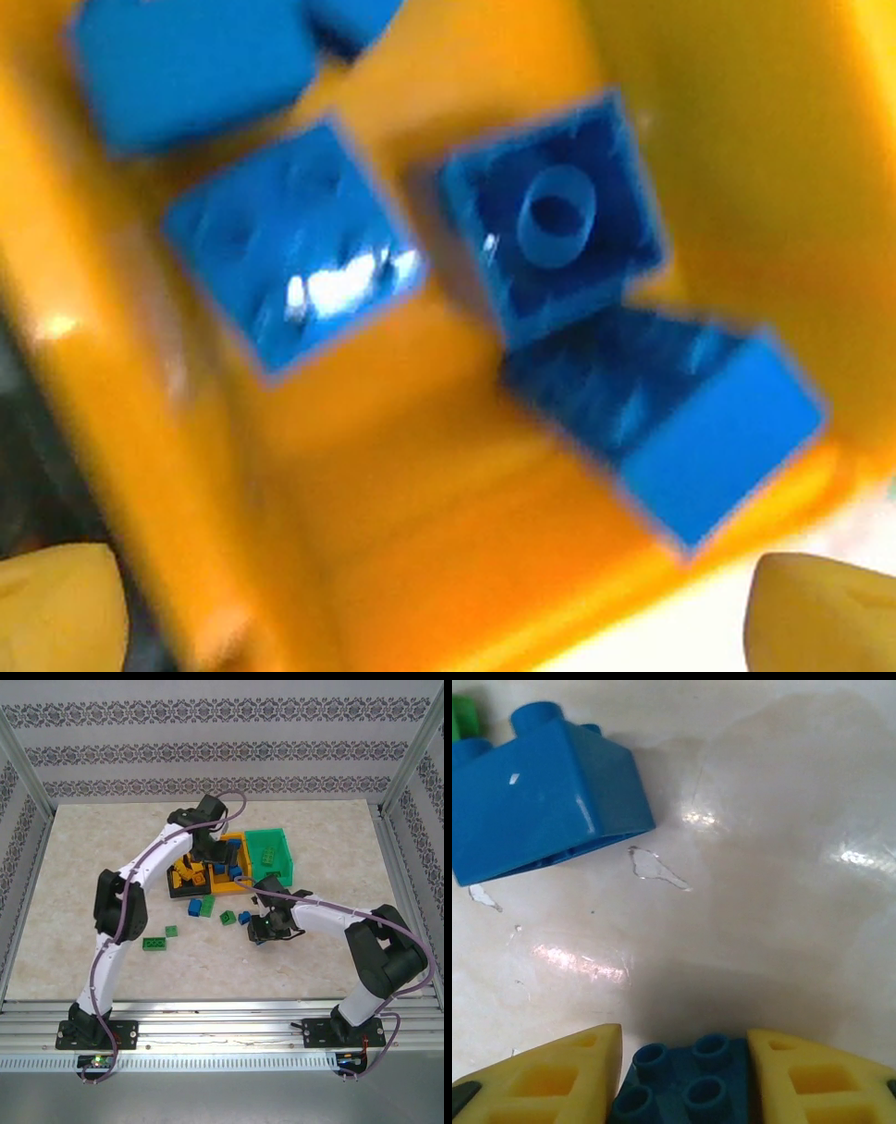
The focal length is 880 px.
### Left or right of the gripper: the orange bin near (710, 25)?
right

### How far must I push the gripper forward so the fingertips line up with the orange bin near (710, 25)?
~3.1 inches

